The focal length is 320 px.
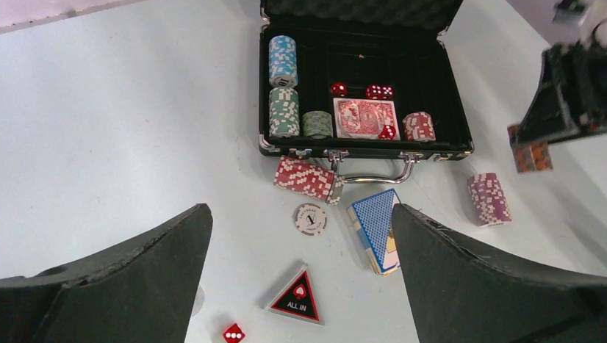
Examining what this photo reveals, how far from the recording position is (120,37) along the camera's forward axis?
460 millimetres

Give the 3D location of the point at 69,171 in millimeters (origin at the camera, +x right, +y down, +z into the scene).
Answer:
(-281, 0, 375)

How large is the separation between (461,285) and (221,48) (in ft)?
1.586

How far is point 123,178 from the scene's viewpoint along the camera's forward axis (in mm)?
383

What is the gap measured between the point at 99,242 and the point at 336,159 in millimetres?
291

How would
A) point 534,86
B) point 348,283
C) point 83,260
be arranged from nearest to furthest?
point 83,260 → point 348,283 → point 534,86

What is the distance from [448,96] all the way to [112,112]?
47.9 cm

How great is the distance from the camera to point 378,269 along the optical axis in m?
0.371

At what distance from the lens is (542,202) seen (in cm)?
46.4

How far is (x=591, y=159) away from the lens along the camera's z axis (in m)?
0.512

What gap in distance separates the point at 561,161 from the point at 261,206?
18.88 inches

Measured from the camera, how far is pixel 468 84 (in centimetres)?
53.3

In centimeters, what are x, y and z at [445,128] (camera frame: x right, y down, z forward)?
(20.7, -6.2, 45.8)

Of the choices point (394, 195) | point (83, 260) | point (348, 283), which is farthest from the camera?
point (394, 195)

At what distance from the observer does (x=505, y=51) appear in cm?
58.1

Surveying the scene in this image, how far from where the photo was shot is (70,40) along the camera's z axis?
0.445 meters

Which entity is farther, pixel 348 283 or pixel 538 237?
pixel 538 237

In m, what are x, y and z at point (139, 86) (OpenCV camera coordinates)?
(-0.227, -0.118, 0.434)

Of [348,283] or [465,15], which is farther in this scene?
[465,15]

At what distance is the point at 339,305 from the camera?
36.4 cm

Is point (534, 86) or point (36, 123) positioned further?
point (534, 86)

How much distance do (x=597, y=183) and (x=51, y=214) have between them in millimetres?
765

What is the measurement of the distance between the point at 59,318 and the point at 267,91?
0.398 m
